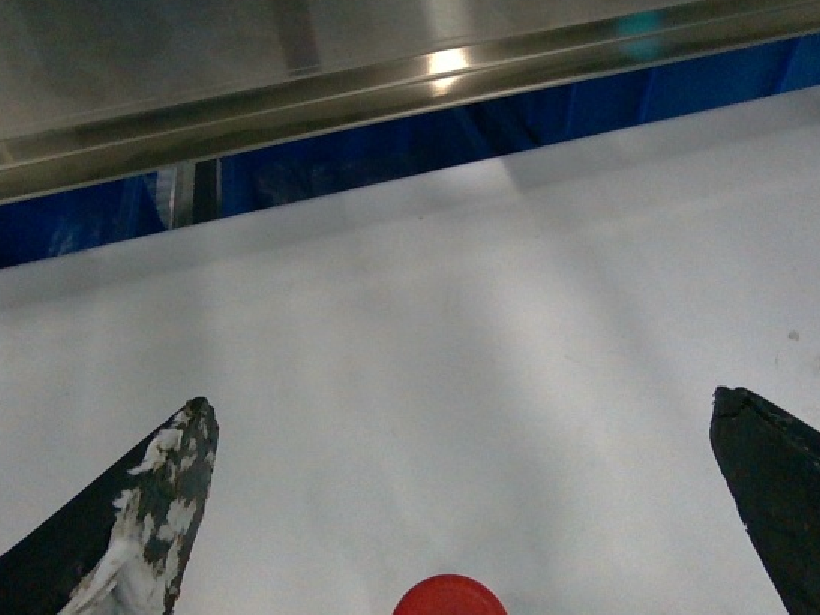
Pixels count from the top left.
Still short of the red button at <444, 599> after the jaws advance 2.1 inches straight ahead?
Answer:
No.
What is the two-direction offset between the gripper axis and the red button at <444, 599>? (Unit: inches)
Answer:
Depth aside, aligning with the red button at <444, 599> needs a move of 0.0 inches left and 3.9 inches down.
